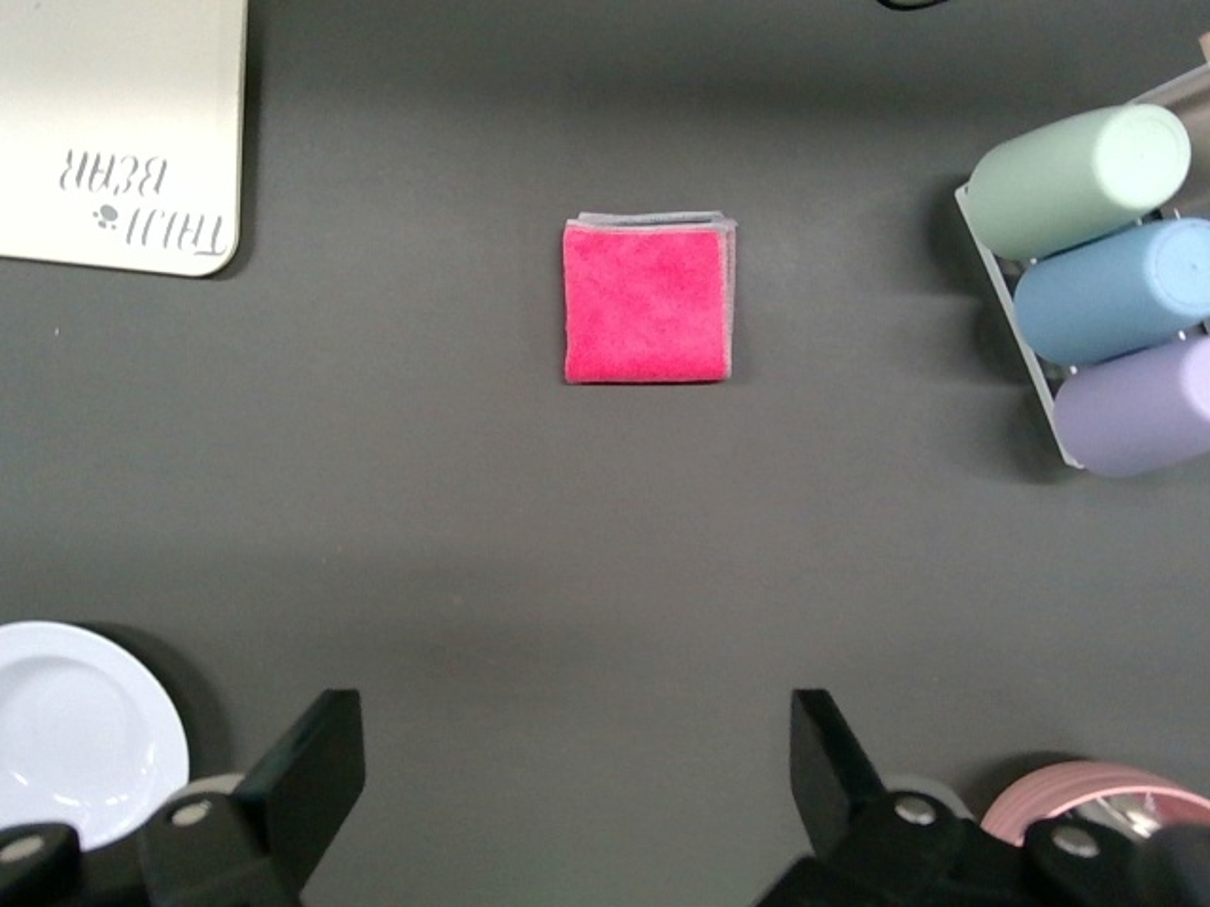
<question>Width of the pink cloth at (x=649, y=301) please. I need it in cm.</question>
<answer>About 12.1 cm.</answer>
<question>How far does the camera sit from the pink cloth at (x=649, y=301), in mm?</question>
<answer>About 527 mm.</answer>
